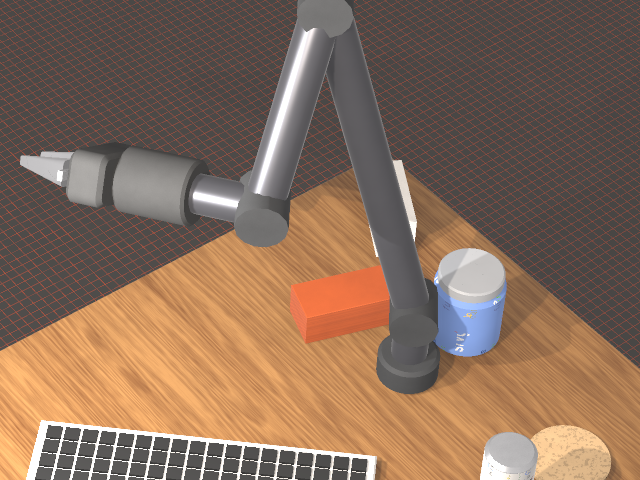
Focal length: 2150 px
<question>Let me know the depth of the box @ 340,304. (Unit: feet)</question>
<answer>7.8 ft</answer>
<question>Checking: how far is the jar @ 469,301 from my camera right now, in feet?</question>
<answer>7.6 ft</answer>
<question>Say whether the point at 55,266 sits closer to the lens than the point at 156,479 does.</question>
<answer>no</answer>
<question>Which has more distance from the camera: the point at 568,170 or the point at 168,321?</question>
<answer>the point at 568,170</answer>
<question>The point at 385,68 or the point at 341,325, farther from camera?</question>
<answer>the point at 385,68</answer>
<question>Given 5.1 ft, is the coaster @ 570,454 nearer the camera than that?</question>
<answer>no</answer>
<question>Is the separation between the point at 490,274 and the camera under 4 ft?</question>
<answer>no</answer>
